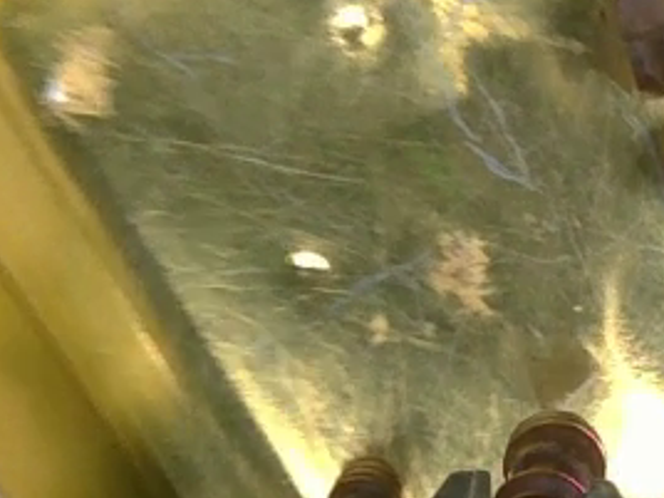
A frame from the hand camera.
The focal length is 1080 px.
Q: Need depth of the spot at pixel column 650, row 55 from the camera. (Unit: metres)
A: 0.141 m
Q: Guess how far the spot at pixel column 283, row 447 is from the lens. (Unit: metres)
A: 0.208 m
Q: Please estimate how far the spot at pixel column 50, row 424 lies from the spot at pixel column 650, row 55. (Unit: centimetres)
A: 11.9 cm
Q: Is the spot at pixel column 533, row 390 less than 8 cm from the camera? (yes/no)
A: no
